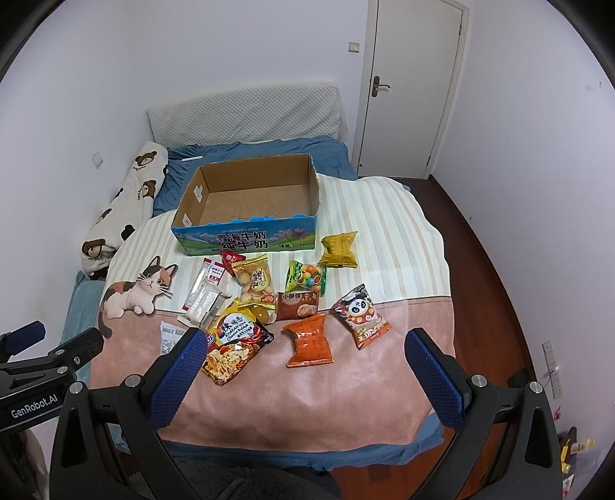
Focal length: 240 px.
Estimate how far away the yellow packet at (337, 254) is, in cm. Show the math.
Physical size ≈ 7.3 cm
Edges: (337, 234), (337, 268)
Apparent size = 268 - 234 = 34 px
Depth = focal length * physical size / apparent size = 240 * 7.3 / 34 = 51.5 cm
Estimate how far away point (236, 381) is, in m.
0.378
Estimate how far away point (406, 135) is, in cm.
177.6
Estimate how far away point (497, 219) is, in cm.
135.9
